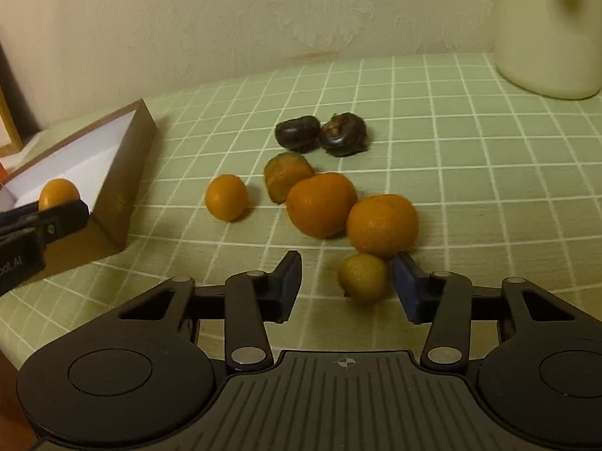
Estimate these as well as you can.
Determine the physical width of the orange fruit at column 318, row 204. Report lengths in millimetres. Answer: 42 millimetres
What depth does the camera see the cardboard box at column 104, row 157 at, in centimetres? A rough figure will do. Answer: 35 centimetres
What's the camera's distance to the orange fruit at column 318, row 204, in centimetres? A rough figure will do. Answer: 19 centimetres
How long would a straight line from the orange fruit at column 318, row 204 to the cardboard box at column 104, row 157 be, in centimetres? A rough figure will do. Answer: 35 centimetres
